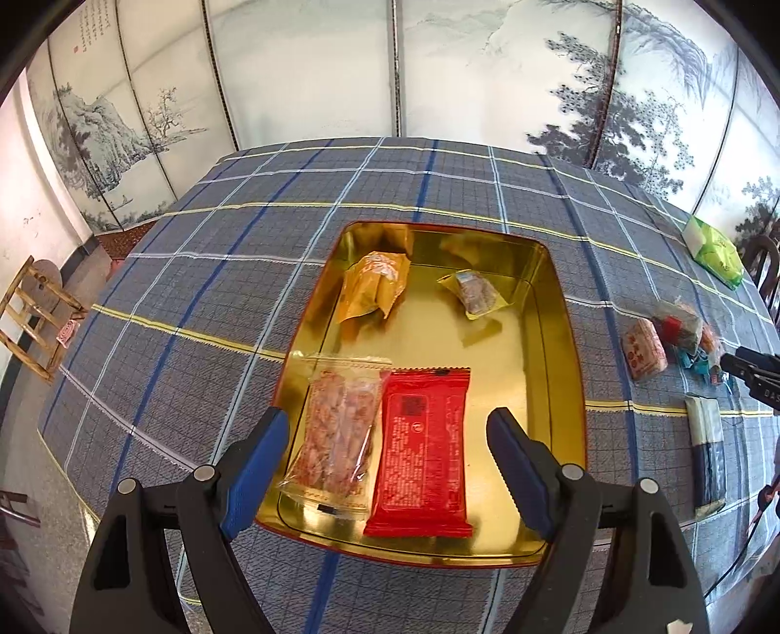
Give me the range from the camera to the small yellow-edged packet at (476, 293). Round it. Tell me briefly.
The small yellow-edged packet at (476, 293) sits about 23 cm away.
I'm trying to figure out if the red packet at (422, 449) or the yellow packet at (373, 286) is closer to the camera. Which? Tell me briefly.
It's the red packet.
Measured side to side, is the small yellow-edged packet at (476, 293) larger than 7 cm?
no
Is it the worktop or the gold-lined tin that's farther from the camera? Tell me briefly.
The worktop, by depth.
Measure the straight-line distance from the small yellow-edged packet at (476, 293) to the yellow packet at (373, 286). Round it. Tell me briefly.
Around 8 cm.
